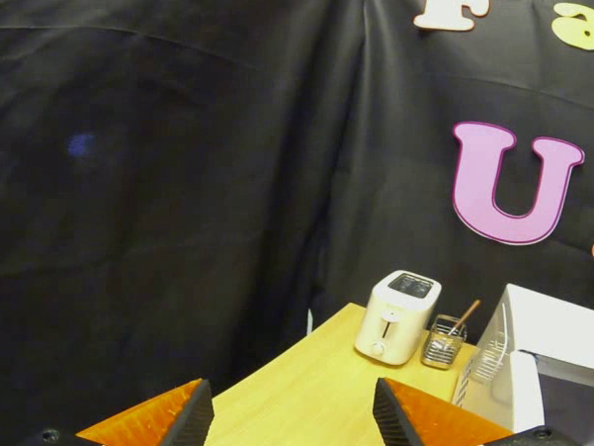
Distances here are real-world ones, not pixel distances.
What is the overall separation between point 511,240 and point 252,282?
641 mm

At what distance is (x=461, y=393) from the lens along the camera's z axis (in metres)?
0.417

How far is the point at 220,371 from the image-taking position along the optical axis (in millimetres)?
604

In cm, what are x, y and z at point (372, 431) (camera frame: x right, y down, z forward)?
(11.8, 36.3, 37.8)

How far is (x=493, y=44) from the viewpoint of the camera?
62.5 cm

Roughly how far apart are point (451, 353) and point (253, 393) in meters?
0.409

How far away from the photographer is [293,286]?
905 mm

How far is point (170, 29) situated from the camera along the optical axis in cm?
41.3

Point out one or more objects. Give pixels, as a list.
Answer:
- microwave [582, 367]

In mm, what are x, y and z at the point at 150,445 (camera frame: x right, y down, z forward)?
(-48, 81, 70)

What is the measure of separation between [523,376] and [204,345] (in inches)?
21.48

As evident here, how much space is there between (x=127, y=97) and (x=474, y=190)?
0.787 m

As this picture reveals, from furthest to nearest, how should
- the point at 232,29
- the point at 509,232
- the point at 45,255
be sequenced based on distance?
the point at 509,232 > the point at 232,29 > the point at 45,255

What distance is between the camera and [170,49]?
0.428 meters

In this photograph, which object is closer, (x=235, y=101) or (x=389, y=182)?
(x=235, y=101)

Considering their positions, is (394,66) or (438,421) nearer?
(438,421)

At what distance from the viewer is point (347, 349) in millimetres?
607

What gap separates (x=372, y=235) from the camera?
34.74 inches
